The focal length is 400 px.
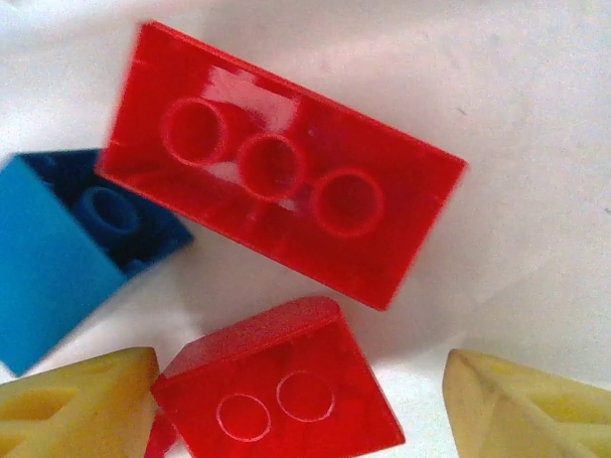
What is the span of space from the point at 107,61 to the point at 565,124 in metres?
0.10

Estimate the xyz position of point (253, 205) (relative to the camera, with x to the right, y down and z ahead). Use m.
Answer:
(-0.011, -0.005, 0.080)

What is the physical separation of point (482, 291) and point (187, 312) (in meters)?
0.08

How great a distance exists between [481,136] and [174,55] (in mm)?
65

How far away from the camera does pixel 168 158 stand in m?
0.08

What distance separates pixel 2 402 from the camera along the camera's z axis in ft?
0.21

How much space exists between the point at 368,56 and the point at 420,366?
0.08 m

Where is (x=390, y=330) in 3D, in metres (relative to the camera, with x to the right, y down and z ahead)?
(0.021, 0.026, 0.100)

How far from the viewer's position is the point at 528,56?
8.1 cm

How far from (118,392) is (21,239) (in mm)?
35

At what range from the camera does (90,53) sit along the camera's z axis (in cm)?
9.5

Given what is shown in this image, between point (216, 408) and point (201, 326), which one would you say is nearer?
point (216, 408)

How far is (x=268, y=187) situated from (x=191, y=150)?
0.056 ft

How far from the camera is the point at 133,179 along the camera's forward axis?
3.08 inches

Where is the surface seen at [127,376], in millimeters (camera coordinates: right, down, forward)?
(-36, 30, 78)

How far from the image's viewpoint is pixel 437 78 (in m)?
0.09

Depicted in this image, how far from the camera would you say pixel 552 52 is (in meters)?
0.08

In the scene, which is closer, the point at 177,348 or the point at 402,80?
the point at 402,80

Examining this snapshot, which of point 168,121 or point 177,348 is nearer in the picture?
point 168,121

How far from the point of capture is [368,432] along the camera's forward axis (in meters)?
0.08

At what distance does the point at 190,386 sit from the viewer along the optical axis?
0.08 m
